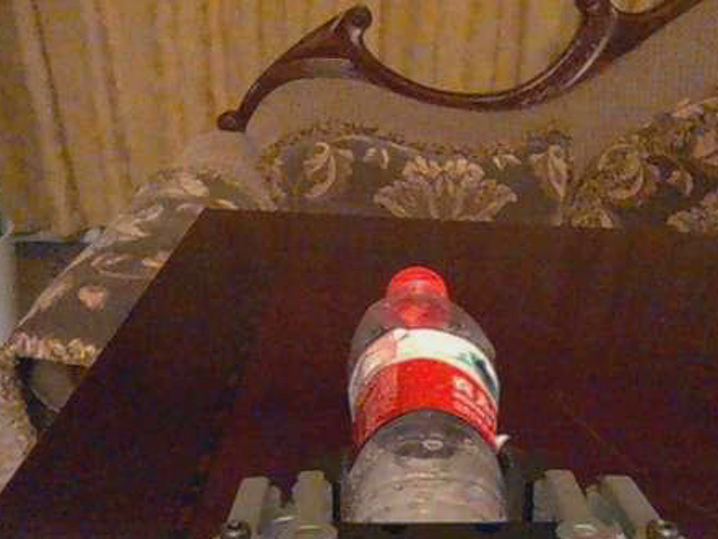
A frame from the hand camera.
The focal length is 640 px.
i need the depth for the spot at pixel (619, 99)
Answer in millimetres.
1575 mm.
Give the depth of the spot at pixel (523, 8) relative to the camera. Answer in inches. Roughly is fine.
81 in.
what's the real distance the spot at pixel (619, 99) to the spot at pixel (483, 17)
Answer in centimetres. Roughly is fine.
68 cm.
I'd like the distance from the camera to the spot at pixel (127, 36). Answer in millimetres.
2112 mm.
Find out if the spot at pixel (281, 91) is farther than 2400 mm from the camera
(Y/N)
N.
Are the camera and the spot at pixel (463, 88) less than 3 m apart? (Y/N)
Y.
